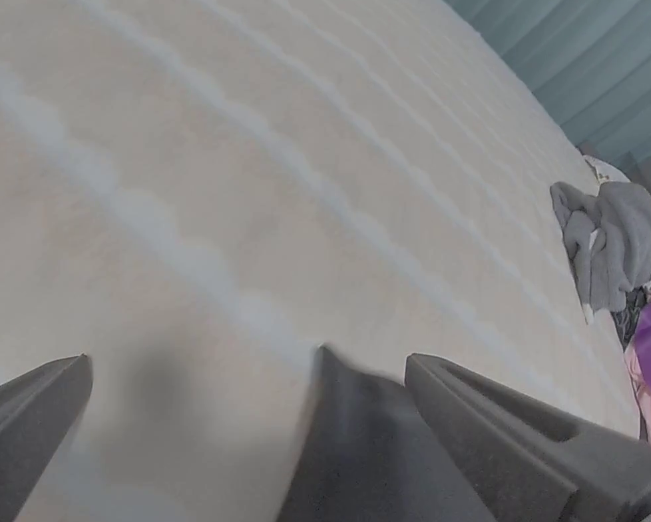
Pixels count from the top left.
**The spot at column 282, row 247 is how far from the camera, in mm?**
approx. 143 mm

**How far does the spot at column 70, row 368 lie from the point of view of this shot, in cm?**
approx. 7.6 cm

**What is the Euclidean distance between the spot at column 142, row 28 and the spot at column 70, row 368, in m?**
approx. 0.166 m

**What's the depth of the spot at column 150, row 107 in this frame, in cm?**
approx. 12.4 cm

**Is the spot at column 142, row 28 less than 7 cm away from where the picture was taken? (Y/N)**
N

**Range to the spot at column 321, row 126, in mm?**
approx. 191 mm

